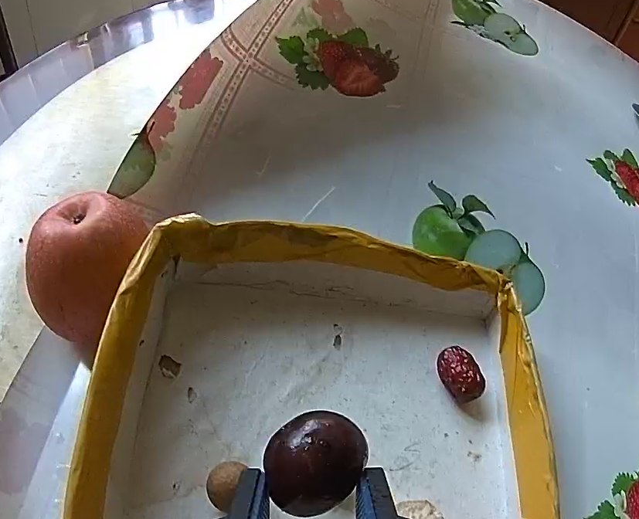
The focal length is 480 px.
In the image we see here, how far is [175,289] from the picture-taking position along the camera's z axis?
0.24 metres

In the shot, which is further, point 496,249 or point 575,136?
point 575,136

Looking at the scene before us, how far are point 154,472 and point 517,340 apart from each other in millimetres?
186

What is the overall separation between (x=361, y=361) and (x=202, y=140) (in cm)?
17.0

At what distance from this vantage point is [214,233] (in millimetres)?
220

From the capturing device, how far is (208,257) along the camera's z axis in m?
0.23

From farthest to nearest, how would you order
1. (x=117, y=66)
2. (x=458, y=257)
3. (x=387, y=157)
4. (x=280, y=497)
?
(x=117, y=66)
(x=387, y=157)
(x=458, y=257)
(x=280, y=497)

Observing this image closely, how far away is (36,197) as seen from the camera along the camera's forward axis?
328mm

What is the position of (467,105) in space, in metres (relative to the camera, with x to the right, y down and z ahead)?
(0.110, -0.121, 0.339)

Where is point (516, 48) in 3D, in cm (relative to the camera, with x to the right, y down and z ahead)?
(17.9, -20.6, 38.8)

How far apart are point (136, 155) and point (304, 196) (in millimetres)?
105

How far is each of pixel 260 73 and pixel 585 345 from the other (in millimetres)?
277

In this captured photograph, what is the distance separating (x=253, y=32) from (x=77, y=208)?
0.564 feet

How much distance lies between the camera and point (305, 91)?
32.3 centimetres

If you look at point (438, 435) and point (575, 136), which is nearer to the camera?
point (438, 435)

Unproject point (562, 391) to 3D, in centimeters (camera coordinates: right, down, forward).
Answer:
(14.4, 7.1, 24.5)

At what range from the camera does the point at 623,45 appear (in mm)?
1728

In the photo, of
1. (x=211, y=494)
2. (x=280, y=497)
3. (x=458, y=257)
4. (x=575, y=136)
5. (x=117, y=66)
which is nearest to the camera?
(x=280, y=497)

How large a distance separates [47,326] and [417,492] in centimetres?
19.7

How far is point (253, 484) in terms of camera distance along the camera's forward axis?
4.03 inches

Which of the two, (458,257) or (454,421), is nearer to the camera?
(454,421)

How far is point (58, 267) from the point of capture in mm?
188

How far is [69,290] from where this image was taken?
191 millimetres
